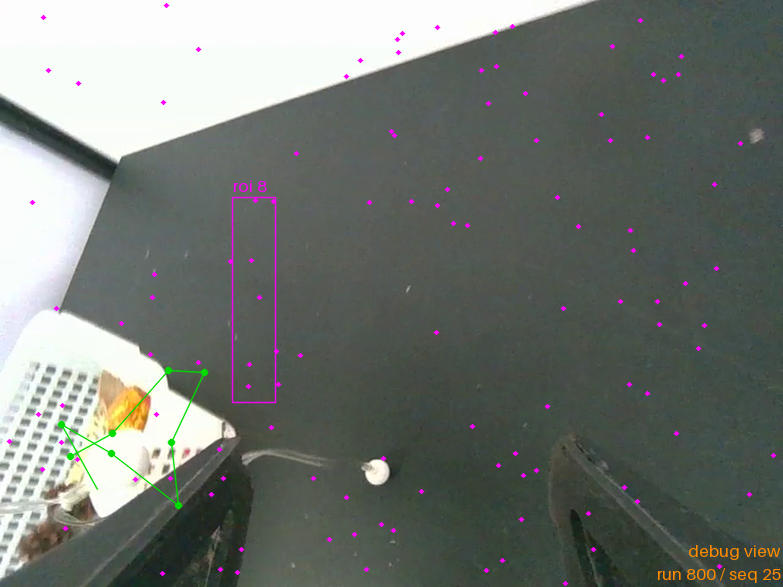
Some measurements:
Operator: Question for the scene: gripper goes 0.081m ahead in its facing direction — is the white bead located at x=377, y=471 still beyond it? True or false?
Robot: true
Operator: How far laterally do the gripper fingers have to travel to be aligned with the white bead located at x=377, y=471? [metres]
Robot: left 0.012
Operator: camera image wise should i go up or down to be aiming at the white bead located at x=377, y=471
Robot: down
